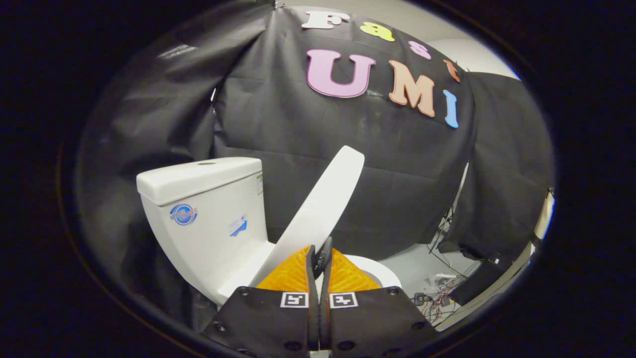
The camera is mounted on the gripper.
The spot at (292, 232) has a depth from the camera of 0.131 m.
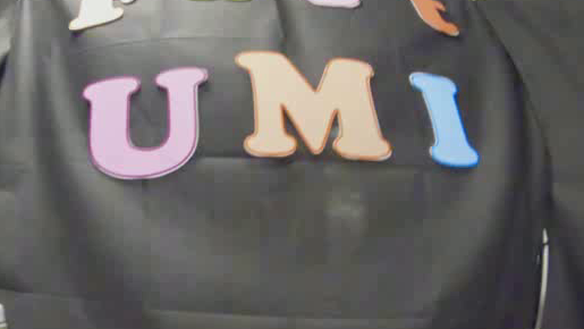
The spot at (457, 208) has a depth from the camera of 0.850 m.
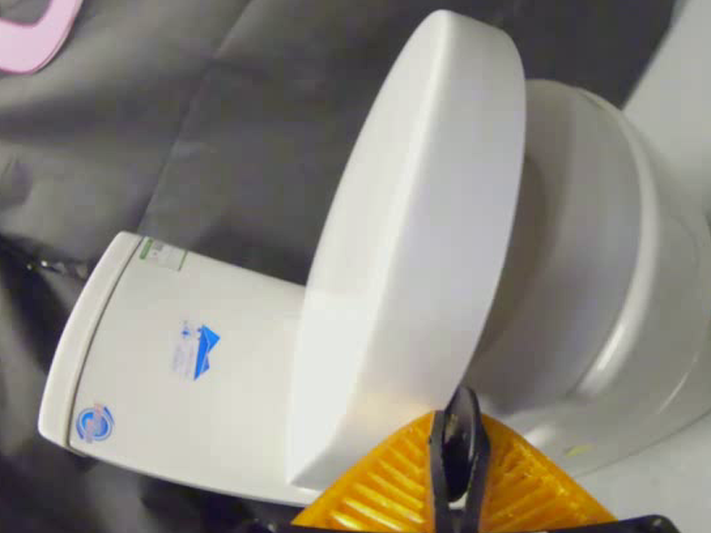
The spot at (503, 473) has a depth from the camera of 0.095 m.
